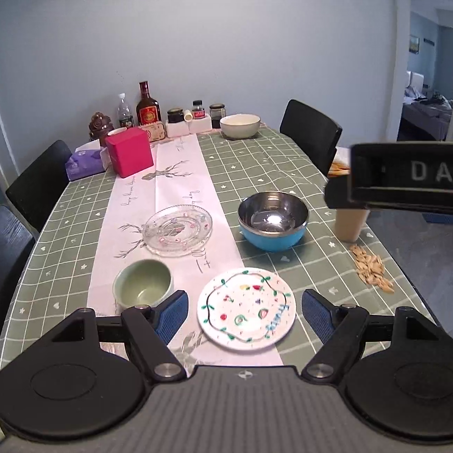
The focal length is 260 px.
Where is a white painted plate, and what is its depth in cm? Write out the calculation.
Location: (246, 310)
Edge pixels: (197, 309), (296, 309)
Apparent size = 296 − 197 = 99 px
Real size ≈ 14.5 cm
Distance = focal length × real size / apparent size = 260 × 14.5 / 99 = 38.1 cm
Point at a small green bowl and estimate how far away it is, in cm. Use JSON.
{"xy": [143, 288], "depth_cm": 39.7}
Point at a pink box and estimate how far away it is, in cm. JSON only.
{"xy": [130, 150], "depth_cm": 70.1}
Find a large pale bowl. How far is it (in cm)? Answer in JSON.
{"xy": [240, 125], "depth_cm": 82.7}
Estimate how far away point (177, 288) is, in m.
0.415
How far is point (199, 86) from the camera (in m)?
0.949
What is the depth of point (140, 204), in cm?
61.2
